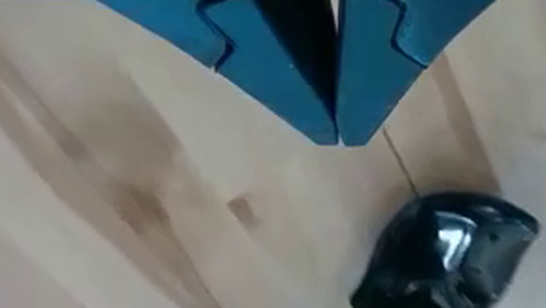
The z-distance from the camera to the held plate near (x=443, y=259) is 29.8 centimetres.
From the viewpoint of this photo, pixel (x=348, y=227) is 32.9 centimetres away.
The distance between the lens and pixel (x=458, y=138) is 32.0 centimetres.
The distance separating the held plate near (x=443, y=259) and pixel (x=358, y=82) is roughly 23.8 centimetres.
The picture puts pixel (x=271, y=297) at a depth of 33.7 centimetres.
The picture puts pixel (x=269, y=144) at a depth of 30.5 centimetres.
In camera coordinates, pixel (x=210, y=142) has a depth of 30.0 centimetres.
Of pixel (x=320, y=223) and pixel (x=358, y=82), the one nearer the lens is pixel (x=358, y=82).
